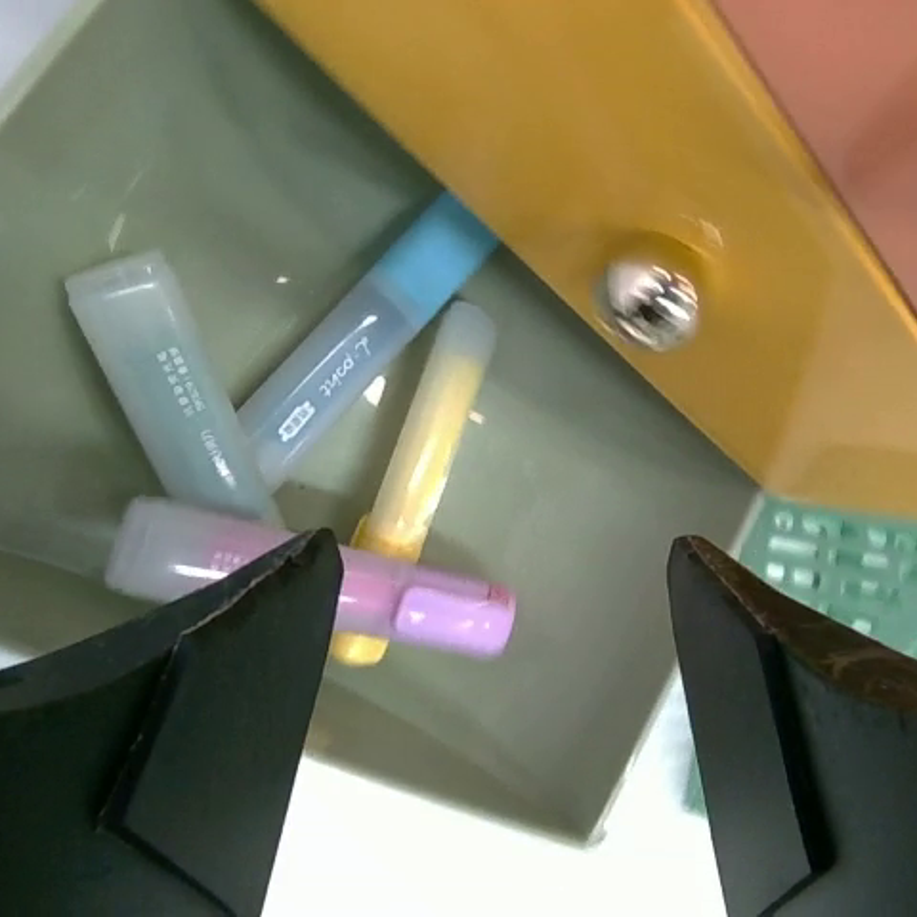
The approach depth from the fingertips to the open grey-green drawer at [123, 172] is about 0.08 meters.
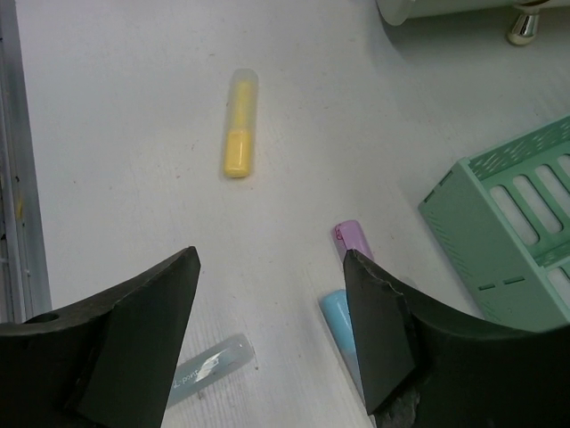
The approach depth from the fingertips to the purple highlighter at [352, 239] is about 0.09 meters.
